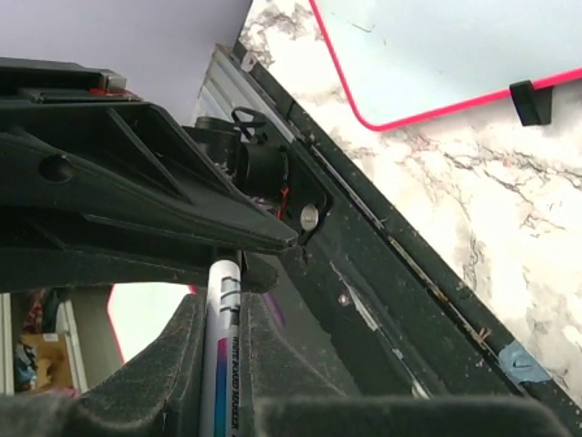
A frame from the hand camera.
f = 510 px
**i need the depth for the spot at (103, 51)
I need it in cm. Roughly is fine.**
about 71 centimeters

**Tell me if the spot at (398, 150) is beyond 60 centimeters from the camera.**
no

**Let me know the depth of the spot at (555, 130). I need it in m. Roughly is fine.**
about 0.36 meters

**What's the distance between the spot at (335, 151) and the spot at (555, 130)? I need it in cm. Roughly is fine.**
about 24 centimeters

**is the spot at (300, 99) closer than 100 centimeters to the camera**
yes

